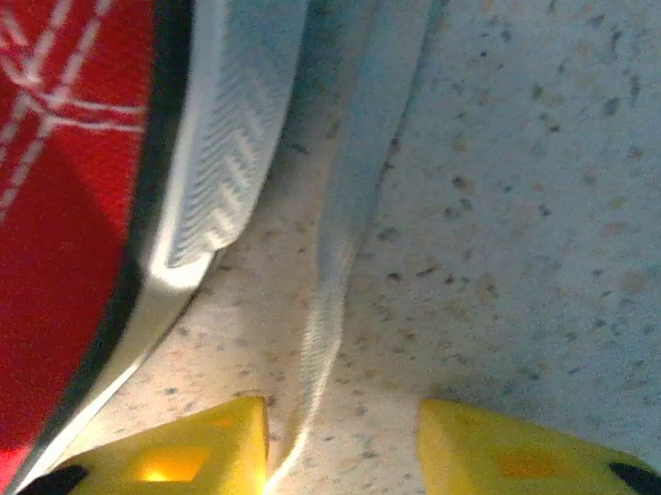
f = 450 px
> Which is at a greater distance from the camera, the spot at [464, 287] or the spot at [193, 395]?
From the camera's viewpoint, the farther of the spot at [464, 287] and the spot at [193, 395] is the spot at [193, 395].
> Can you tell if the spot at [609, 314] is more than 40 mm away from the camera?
Yes
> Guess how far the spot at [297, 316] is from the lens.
The estimated depth of the spot at [297, 316] from the camera is 90 mm.
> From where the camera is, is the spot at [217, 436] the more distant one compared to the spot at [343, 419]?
No
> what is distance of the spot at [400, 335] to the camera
From the viewpoint of this photo, the spot at [400, 335] is 86 mm away.
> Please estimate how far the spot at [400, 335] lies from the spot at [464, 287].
The straight-line distance between the spot at [400, 335] and the spot at [464, 287] is 16 mm.
